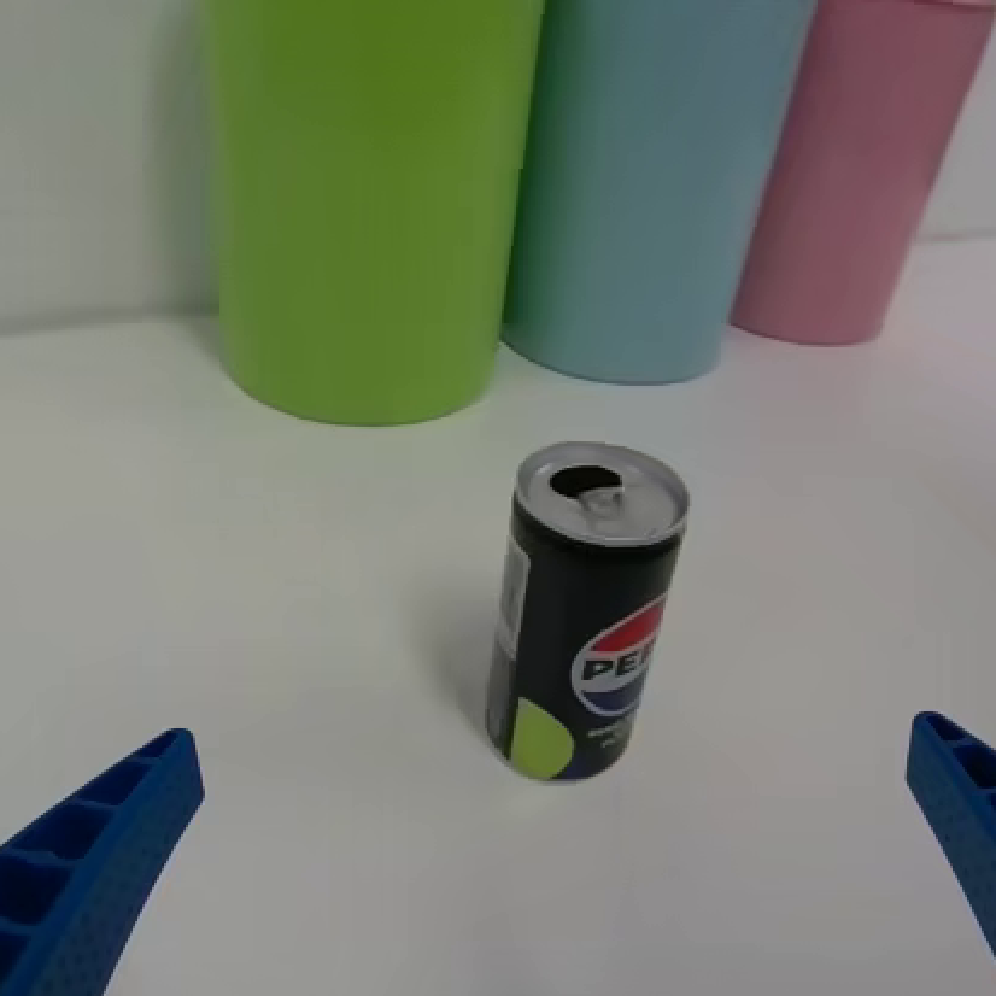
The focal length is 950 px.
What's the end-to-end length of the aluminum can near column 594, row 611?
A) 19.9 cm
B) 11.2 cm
B) 11.2 cm
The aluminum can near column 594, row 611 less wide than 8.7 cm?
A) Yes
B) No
A) Yes
